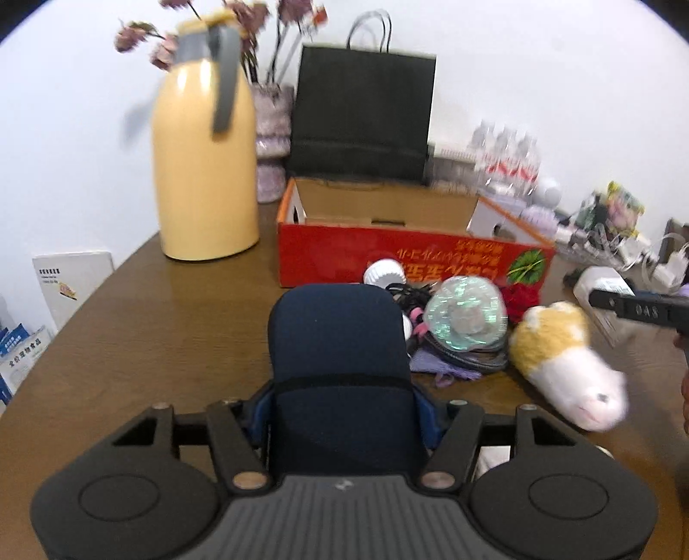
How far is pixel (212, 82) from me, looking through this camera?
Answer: Maybe 25.7 cm.
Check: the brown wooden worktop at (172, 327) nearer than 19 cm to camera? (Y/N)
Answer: N
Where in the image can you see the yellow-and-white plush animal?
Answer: (564, 362)
